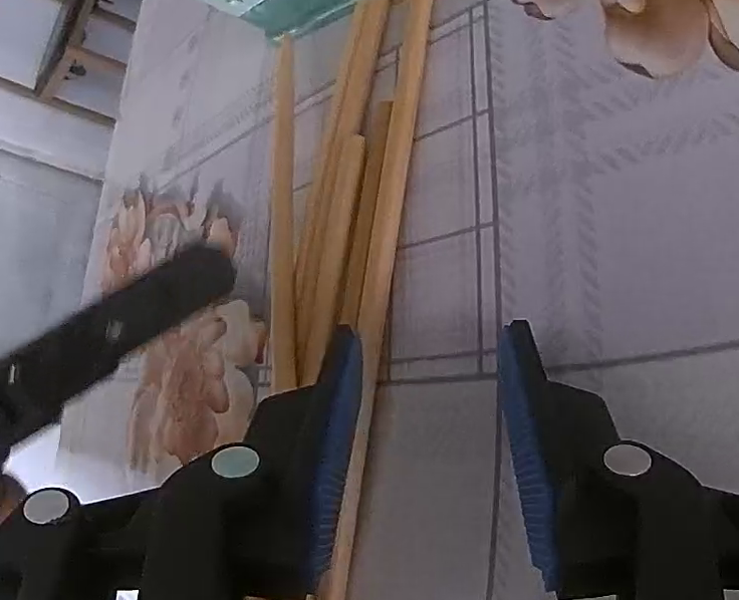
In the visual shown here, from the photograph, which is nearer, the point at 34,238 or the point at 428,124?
the point at 428,124

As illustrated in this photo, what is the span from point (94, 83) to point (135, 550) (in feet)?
6.13

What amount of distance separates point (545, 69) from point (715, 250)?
6.1 cm

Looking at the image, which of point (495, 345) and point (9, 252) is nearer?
point (495, 345)

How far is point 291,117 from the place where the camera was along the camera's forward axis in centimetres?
21.2

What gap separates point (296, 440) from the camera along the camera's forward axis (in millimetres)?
96

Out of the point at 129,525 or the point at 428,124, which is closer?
the point at 129,525

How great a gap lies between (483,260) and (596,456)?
0.212 feet

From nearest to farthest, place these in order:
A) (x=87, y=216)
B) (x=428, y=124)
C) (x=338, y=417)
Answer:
1. (x=338, y=417)
2. (x=428, y=124)
3. (x=87, y=216)

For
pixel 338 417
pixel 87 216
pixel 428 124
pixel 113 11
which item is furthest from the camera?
pixel 87 216

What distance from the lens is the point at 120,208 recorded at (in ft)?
1.17

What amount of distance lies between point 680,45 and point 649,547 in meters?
0.10

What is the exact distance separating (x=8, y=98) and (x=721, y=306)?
6.440 feet

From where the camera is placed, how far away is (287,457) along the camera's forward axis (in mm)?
92

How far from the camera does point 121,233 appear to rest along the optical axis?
0.34m

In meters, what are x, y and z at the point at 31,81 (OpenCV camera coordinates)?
(-1.028, -0.598, 1.562)

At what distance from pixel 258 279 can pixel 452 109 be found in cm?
9.4

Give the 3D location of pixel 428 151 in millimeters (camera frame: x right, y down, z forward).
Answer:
(15, -39, 158)

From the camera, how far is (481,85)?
5.78 inches

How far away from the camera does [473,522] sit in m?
0.13

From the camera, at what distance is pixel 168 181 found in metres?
0.30

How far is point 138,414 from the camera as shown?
0.28 meters

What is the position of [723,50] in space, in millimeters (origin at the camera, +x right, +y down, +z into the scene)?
(69, -47, 98)
